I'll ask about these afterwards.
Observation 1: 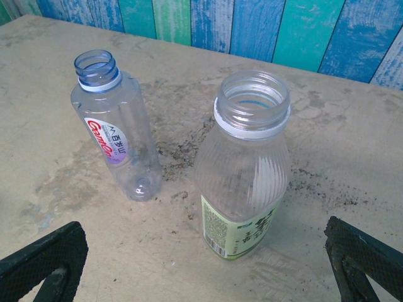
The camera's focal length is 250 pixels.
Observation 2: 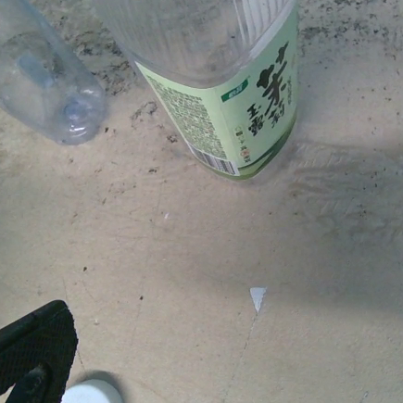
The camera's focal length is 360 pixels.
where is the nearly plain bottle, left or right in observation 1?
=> left
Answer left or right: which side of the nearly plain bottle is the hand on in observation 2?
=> right
